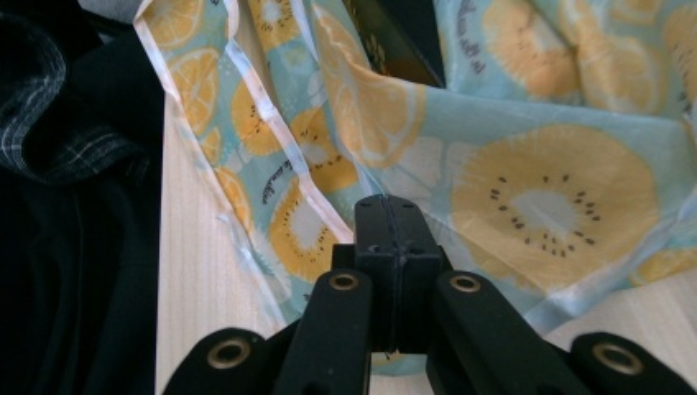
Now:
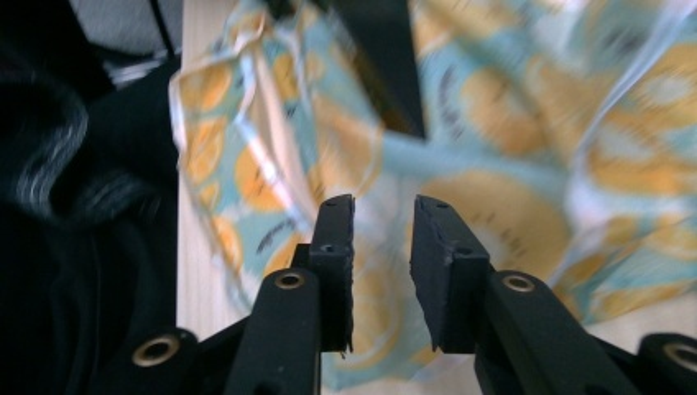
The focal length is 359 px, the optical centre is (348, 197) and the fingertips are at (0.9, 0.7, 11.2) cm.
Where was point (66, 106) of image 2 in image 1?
[42, 49]
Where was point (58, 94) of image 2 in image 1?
[31, 35]
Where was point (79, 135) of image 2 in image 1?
[57, 81]
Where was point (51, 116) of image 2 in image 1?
[26, 63]
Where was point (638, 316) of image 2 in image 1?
[673, 283]
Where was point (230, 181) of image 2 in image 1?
[229, 124]
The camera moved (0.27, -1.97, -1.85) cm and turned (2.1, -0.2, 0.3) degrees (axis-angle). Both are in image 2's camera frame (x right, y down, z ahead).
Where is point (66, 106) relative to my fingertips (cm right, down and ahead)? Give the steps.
Match in image 1: (42, 49)
Lens distortion: small
Without the rotation = (42, 49) rotated by (-2.1, 0.2, -0.3) degrees = (48, 66)
Parallax in y = 66 - 106 = -40 px
Pixels from centre = 66 - 197 = -131 px
Depth = (focal length · move down - pixels from centre · move ahead) / parallax = (359 · (-1.97) - (-131) · (-1.85)) / (-40) = (-707.23 - 242.35) / (-40) = -949.58 / (-40) = 23.7 cm
Right of the camera ≈ -18.8 cm
Down from the camera ≈ -6.1 cm
Offset = (right, down, depth) - fingertips = (-18.8, -6.1, 23.7) - (0.9, 0.7, 11.2) = (-19.7, -6.8, 12.5) cm
Would closing now pinch that exact spot? no
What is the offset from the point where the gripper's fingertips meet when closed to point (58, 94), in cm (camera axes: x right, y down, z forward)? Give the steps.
Match in image 1: (31, 35)
Lens distortion: small
Without the rotation = (31, 35) rotated by (-2.1, 0.2, -0.3) degrees = (37, 53)
Parallax in y = 53 - 94 = -41 px
Pixels from centre = 53 - 197 = -144 px
Depth = (focal length · move down - pixels from centre · move ahead) / parallax = (359 · (-1.97) - (-144) · (-1.85)) / (-41) = (-707.23 - 266.4) / (-41) = -973.63 / (-41) = 23.7 cm
Right of the camera ≈ -19.4 cm
Down from the camera ≈ -6.9 cm
Offset = (right, down, depth) - fingertips = (-19.4, -6.9, 23.7) - (0.9, 0.7, 11.2) = (-20.3, -7.6, 12.5) cm
Would closing now pinch that exact spot? no
